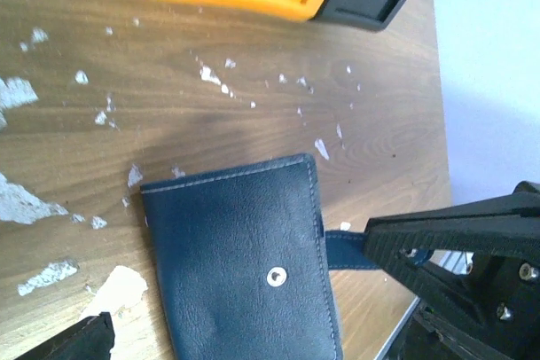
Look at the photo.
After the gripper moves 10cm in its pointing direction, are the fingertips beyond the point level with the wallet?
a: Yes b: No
a: Yes

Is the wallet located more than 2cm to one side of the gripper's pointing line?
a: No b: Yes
a: No

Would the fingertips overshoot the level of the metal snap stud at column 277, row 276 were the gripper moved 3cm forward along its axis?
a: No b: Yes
a: No

